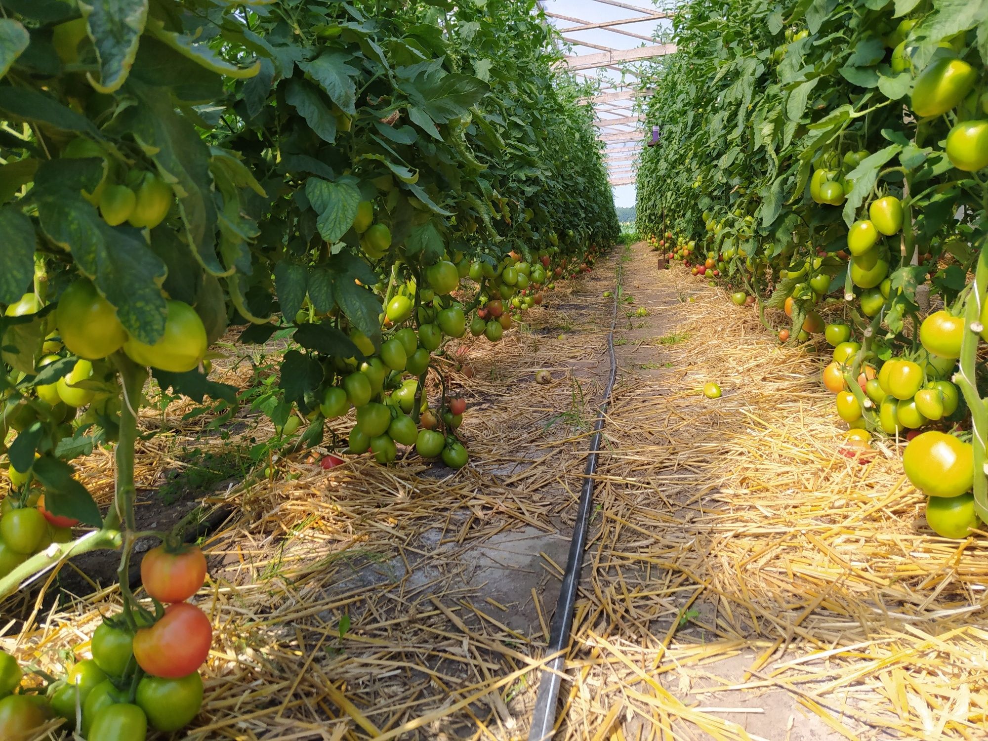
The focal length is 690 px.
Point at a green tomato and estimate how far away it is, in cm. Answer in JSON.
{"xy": [88, 322], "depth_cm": 50.3}
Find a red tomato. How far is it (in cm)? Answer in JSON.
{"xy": [174, 642], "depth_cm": 64.0}
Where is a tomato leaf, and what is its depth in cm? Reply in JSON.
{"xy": [181, 168], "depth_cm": 49.1}
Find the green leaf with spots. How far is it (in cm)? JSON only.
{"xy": [110, 263], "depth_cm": 48.8}
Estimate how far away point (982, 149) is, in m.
0.882
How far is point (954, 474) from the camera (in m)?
0.931
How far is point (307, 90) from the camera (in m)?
0.953
